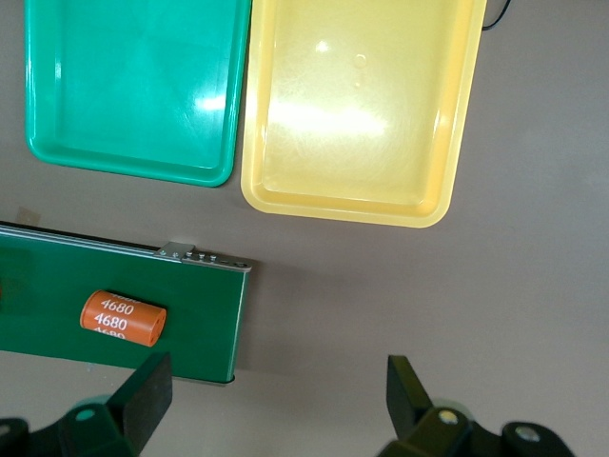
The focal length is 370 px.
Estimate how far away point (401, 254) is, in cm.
50.4
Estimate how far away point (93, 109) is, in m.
0.460
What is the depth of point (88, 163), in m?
0.452
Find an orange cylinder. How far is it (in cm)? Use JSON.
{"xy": [124, 318], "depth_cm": 41.9}
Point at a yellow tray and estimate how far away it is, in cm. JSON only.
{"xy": [360, 83], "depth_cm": 45.8}
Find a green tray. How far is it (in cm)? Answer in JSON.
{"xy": [51, 271], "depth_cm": 43.2}
